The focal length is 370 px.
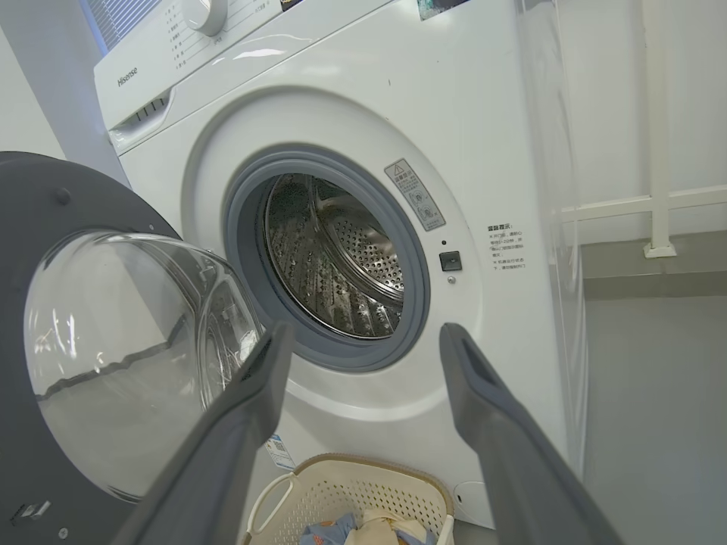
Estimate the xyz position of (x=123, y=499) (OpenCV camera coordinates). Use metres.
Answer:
(-0.180, 0.171, 0.270)

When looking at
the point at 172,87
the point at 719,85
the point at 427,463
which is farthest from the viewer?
the point at 719,85

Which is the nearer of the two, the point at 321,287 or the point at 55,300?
the point at 55,300

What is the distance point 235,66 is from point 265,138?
0.256 feet

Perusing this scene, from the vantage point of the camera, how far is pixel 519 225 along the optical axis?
32.1 centimetres

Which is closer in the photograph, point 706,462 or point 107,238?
point 107,238

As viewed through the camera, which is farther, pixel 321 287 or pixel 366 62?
pixel 321 287

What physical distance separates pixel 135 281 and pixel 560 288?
15.50 inches

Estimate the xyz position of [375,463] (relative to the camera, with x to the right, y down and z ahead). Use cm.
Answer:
(1.8, 29.1, 56.9)

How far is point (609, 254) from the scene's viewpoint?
1053 mm

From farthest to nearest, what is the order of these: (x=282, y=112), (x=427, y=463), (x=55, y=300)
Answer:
(x=427, y=463) > (x=282, y=112) > (x=55, y=300)

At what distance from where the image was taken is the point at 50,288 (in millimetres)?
266

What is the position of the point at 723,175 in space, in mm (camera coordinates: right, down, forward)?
(887, -238, 905)

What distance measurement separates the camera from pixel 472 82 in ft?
0.949

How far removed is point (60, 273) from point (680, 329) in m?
1.072

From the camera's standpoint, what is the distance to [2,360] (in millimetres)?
227

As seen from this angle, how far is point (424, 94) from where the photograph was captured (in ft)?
1.019

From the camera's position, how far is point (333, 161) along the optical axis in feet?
1.297

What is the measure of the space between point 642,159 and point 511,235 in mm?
890

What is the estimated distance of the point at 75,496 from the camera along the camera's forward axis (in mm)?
241

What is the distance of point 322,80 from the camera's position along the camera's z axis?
350 millimetres

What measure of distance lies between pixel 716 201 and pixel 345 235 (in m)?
0.907

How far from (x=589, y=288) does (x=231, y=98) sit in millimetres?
969
